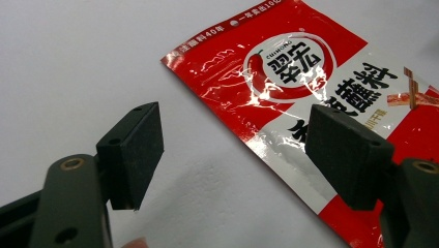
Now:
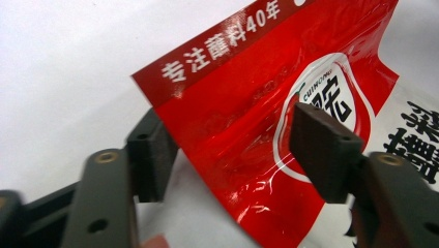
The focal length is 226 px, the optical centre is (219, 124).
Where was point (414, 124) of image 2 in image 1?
[362, 78]
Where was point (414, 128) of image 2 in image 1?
[361, 80]
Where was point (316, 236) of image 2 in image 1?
[268, 129]
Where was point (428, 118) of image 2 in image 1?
[375, 72]
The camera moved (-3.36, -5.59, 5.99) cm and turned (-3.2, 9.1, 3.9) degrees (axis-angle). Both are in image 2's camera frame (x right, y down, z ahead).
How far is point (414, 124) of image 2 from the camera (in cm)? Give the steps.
Match in image 1: (362, 78)
Lens distortion: small
Without the rotation = (362, 78) rotated by (3.2, -9.1, -3.9) degrees = (314, 61)
Parallax in x = 314 - 414 = -100 px
Pixels from centre = 314 - 219 = 95 px
Depth = (focal length · move right - pixels from centre · move ahead) / parallax = (226 · (-3.36) - 95 · 5.99) / (-100) = (-759.36 - 569.05) / (-100) = -1328.41 / (-100) = 13.3 cm
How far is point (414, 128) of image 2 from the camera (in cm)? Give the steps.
Match in image 1: (361, 80)
Lens distortion: small
Without the rotation = (361, 80) rotated by (3.2, -9.1, -3.9) degrees = (313, 63)
Parallax in x = 313 - 414 = -101 px
Pixels from centre = 313 - 219 = 94 px
Depth = (focal length · move right - pixels from centre · move ahead) / parallax = (226 · (-3.36) - 94 · 5.99) / (-101) = (-759.36 - 563.06) / (-101) = -1322.42 / (-101) = 13.1 cm
